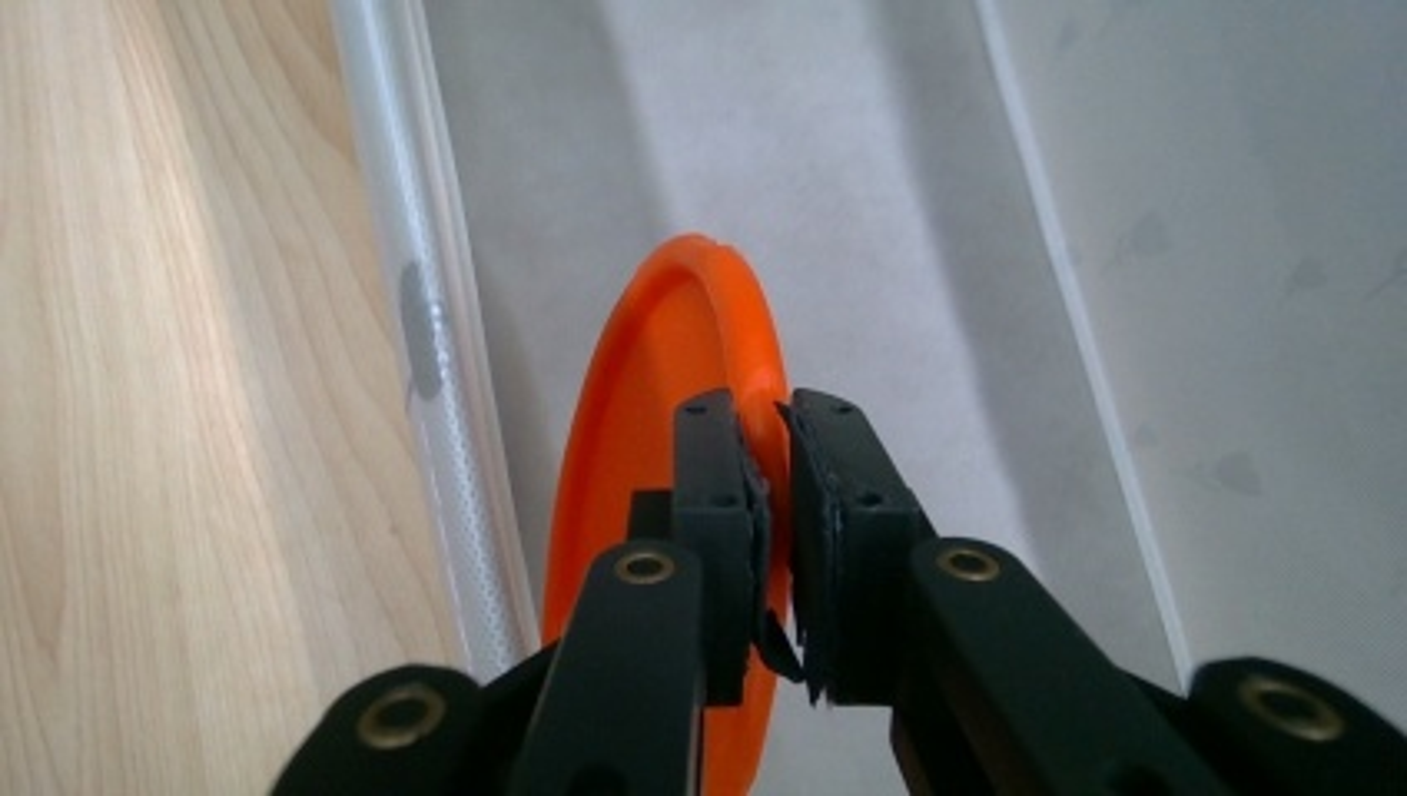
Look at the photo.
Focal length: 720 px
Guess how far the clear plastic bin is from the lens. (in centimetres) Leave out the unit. 31.5
